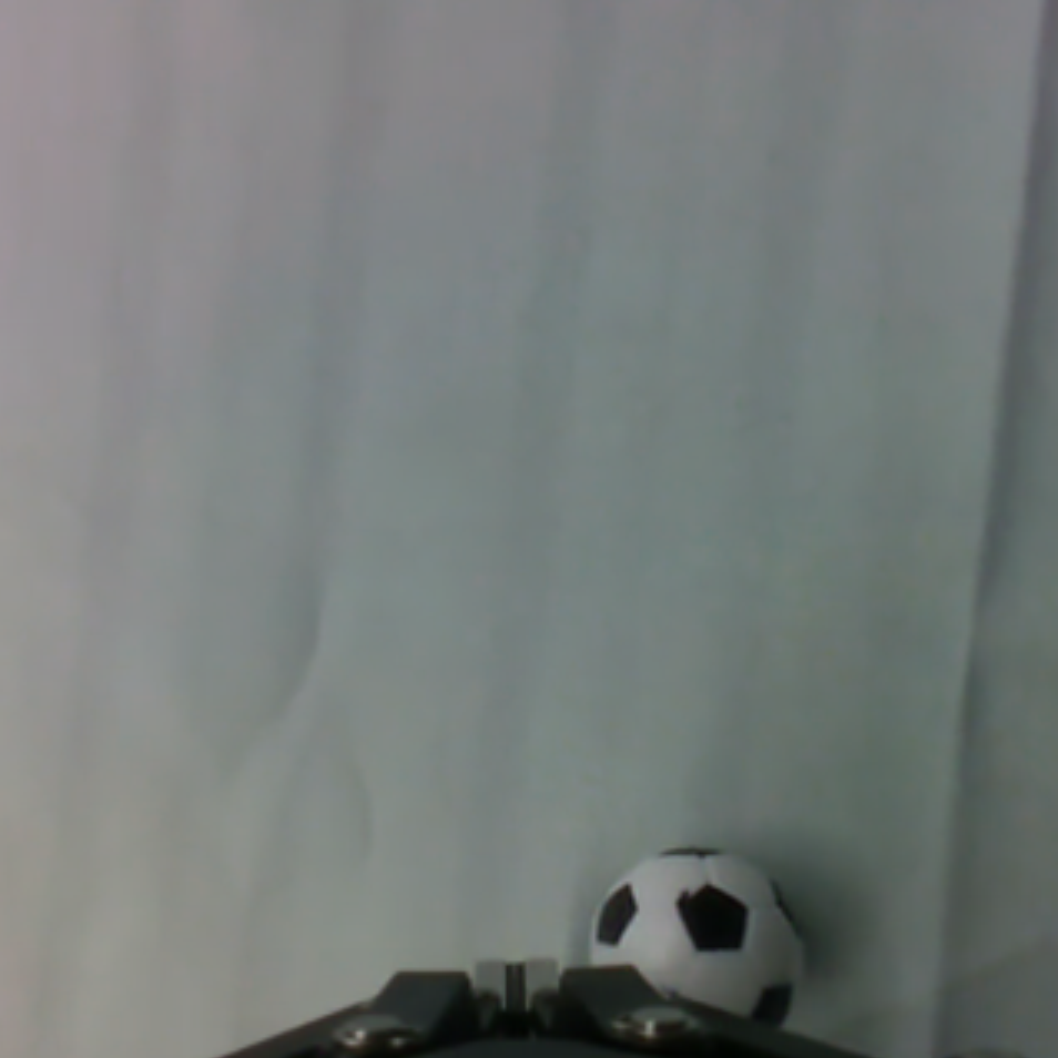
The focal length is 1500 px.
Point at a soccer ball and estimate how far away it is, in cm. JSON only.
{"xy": [690, 923], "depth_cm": 23.8}
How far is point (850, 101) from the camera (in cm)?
25.6
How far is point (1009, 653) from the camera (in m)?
0.26
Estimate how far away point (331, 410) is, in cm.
27.2
